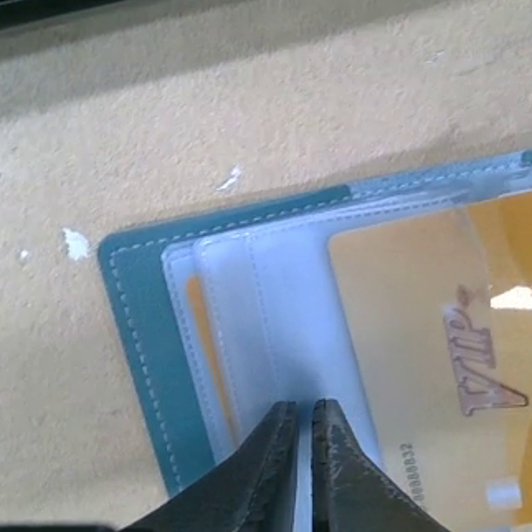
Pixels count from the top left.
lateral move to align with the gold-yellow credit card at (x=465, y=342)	right: 3.7 centimetres
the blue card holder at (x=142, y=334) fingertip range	4.2 centimetres
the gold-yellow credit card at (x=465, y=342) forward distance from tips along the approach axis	1.3 centimetres
